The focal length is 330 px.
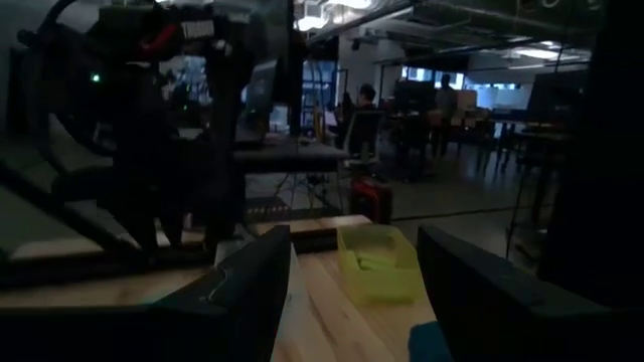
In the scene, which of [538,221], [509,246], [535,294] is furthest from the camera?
[538,221]

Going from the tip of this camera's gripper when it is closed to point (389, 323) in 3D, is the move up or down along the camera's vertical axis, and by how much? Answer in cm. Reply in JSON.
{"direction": "down", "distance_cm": 19.1}

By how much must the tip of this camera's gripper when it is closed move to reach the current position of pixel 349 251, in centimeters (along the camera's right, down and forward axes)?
(3.9, 12.0, 53.9)

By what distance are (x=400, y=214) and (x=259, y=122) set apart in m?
2.528

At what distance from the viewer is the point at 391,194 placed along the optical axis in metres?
2.912

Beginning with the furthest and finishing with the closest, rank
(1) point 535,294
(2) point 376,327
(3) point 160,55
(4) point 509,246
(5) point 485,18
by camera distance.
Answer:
(5) point 485,18, (4) point 509,246, (2) point 376,327, (3) point 160,55, (1) point 535,294

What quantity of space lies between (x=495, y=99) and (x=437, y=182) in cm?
150.0

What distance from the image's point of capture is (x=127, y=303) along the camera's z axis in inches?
19.01

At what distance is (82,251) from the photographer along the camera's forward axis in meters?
0.586

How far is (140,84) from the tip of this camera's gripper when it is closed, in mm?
337

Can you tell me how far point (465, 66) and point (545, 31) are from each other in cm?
113.0

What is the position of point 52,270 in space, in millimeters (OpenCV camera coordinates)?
(-441, 144, 524)

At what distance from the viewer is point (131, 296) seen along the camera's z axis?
0.499 metres

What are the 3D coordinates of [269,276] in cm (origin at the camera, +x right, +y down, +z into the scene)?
(-1.4, 2.3, 8.0)

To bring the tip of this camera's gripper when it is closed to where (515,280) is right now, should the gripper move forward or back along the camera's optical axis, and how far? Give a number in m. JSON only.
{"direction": "back", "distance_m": 0.042}

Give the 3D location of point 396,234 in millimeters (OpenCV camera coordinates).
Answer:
(144, 105, 652)

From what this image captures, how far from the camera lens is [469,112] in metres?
4.819

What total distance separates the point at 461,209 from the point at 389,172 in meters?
1.269

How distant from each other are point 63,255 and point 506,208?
4113 millimetres

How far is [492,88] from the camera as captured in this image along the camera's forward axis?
475.3cm

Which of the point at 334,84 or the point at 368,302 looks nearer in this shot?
the point at 368,302

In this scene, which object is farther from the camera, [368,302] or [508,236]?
[508,236]

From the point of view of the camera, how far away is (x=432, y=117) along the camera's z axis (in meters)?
4.523

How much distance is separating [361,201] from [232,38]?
2597 mm

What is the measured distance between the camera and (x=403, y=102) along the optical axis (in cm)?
470.5

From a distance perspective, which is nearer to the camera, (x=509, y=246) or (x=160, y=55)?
(x=160, y=55)

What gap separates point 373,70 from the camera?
17.050 ft
